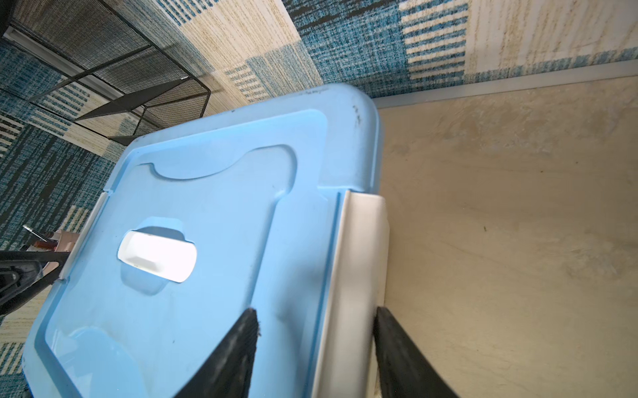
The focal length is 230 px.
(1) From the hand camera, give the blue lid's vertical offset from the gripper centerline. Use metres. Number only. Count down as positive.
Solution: -0.027
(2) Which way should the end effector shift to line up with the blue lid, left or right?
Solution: left
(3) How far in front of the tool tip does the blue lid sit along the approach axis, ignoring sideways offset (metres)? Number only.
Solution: 0.081
